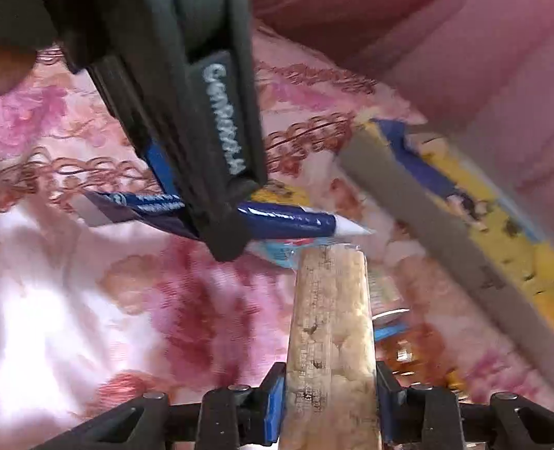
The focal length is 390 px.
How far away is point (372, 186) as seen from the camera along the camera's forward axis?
32.7cm

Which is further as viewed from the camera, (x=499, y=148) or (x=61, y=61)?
(x=499, y=148)

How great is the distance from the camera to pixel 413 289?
0.290 meters

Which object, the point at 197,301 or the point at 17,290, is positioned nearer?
the point at 17,290

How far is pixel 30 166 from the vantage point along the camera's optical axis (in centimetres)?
18.5

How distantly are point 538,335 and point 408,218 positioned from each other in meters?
0.147

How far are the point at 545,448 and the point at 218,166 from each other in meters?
0.094

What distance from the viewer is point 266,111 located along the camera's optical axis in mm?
368

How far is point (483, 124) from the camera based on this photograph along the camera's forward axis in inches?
24.39

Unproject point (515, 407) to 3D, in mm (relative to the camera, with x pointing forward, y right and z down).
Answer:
(71, 55, 42)

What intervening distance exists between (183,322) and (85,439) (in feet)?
0.454

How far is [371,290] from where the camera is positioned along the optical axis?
0.832 ft

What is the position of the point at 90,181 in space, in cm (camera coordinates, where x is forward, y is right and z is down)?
(21.7, -11.4, -2.9)

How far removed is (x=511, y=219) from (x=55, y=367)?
51.0 cm

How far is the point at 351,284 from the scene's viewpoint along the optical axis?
0.155 metres

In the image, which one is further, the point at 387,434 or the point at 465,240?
the point at 465,240

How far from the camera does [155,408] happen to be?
81 millimetres

